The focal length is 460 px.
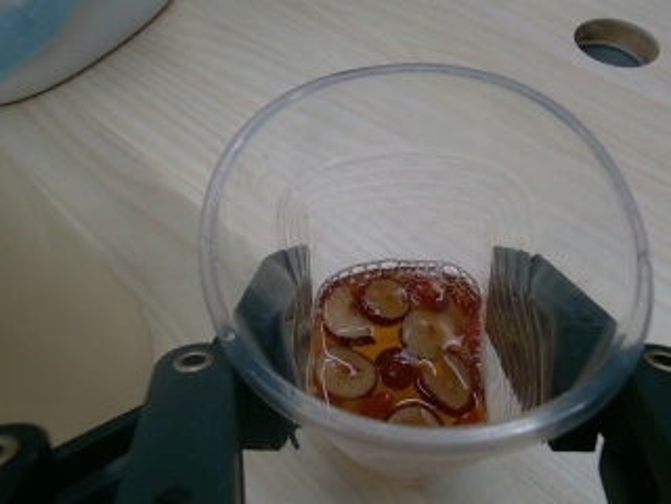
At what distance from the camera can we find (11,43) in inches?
9.07

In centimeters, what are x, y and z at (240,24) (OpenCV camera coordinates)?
(-6.0, -14.5, 29.3)

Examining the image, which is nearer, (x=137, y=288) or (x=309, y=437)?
(x=309, y=437)

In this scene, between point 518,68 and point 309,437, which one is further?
point 518,68

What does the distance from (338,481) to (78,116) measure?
0.753 feet

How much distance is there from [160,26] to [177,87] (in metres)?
0.064

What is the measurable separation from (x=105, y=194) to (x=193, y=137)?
5.1cm

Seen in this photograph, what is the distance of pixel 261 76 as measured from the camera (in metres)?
0.264

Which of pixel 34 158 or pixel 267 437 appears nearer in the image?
pixel 267 437

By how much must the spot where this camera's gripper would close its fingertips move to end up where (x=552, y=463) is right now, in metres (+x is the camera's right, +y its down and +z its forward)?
(0.059, 0.065, 0.038)

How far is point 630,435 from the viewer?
63 mm

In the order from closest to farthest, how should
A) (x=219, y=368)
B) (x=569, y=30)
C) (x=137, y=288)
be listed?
(x=219, y=368)
(x=137, y=288)
(x=569, y=30)

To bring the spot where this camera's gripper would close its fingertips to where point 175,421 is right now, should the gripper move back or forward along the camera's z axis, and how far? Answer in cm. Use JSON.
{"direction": "back", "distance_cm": 5.1}

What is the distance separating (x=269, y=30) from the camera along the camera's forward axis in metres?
0.288

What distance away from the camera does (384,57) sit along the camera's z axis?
26.9 cm

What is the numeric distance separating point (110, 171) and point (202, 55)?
9.6cm

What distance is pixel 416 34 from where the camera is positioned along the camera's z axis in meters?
0.280

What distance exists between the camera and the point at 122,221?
0.214 m

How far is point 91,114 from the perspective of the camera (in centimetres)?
25.4

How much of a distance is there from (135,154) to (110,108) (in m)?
0.042

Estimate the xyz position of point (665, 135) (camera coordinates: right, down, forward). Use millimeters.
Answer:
(172, -61, 226)

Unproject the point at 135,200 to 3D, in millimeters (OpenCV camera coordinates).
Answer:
(-94, -24, 221)

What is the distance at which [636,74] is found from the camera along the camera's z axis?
0.252 metres

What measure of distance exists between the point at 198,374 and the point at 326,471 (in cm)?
10.2

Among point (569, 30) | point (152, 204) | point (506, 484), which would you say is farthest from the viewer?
point (569, 30)

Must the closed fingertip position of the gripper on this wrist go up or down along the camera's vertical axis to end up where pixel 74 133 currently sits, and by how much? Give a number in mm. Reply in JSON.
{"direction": "up", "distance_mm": 69}

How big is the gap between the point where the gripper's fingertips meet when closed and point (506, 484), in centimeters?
9.0
